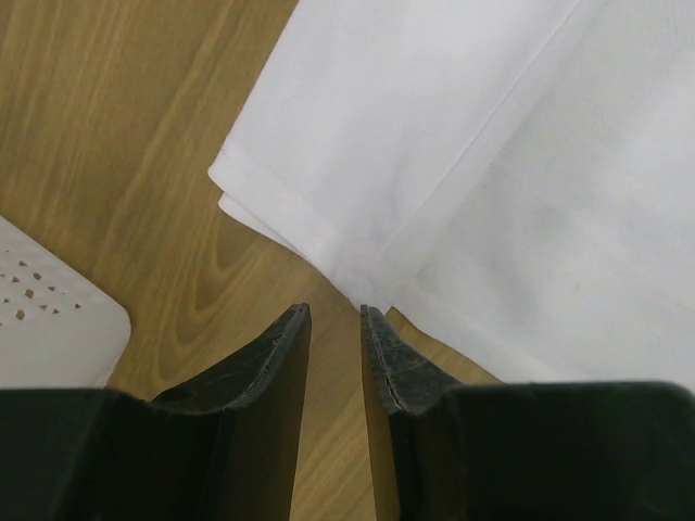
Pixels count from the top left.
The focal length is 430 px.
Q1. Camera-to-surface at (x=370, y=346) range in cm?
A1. 10

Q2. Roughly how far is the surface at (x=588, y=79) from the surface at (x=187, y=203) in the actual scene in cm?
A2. 18

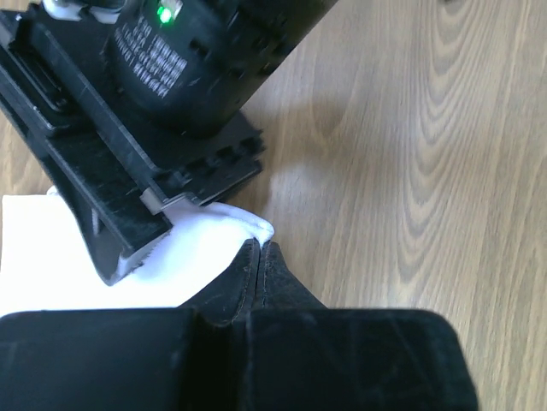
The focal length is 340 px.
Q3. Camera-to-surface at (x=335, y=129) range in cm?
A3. 22

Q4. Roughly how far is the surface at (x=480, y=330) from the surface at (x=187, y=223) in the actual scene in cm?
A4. 20

